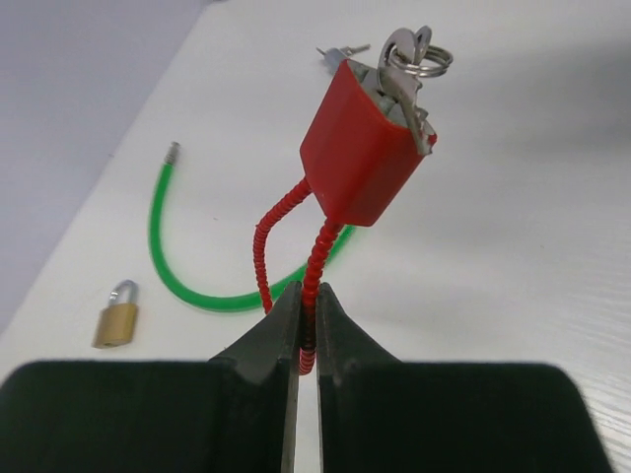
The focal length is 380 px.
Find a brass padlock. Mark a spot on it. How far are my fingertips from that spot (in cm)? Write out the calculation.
Where the fingertips would meet: pixel (308, 289), depth ~ 14.9 cm
Brass padlock: pixel (116, 322), depth ~ 38.7 cm
Ahead = object depth - fingertip depth = 38.7 - 14.9 = 23.8 cm
Right of the fingertips ~ -20.2 cm
Down from the fingertips ~ 6.4 cm
Total distance = sqrt(ahead**2 + right**2 + down**2) = sqrt(23.8**2 + (-20.2)**2 + 6.4**2) = 31.9 cm
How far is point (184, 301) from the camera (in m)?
0.357
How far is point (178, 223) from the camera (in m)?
0.431
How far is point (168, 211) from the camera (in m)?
0.453
